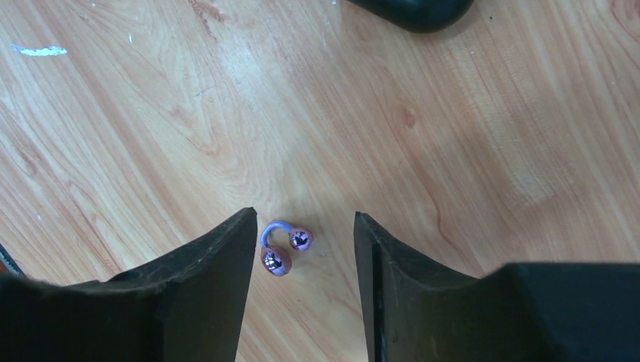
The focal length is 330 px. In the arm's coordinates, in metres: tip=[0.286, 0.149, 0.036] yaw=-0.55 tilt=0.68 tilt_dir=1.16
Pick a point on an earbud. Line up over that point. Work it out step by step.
Earbud: at (274, 256)
Spot straight below the gripper: (311, 203)
Offset right in the picture ≈ -0.018 m
Offset up in the picture ≈ -0.025 m
Picture right, in the arm's axes = (cos(yaw), sin(yaw)) = (cos(-0.55), sin(-0.55)) = (0.853, -0.523)
Picture up, in the arm's axes = (-sin(yaw), cos(yaw)) = (0.523, 0.853)
Move = offset right × picture right + offset up × picture up = -0.018 × (0.853, -0.523) + (-0.025) × (0.523, 0.853) = (-0.028, -0.012) m
Goal = tip + move = (0.286, 0.149) + (-0.028, -0.012) = (0.258, 0.137) m
Length of the move = √((-0.028)² + (-0.012)²) = 0.030 m
Lined up already (within 0.02 m)? 0.030 ≥ 0.02, so no
